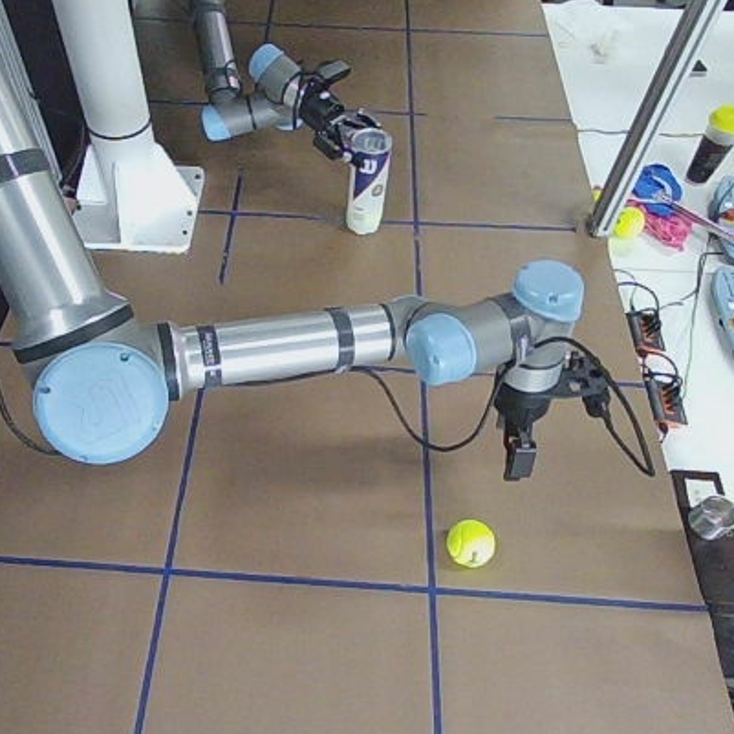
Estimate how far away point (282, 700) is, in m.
0.92
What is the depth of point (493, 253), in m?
1.41
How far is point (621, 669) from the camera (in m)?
0.94
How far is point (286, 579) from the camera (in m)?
1.01
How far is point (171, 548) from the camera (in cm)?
104.2
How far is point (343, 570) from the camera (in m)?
1.02
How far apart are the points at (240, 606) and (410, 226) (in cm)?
87.6
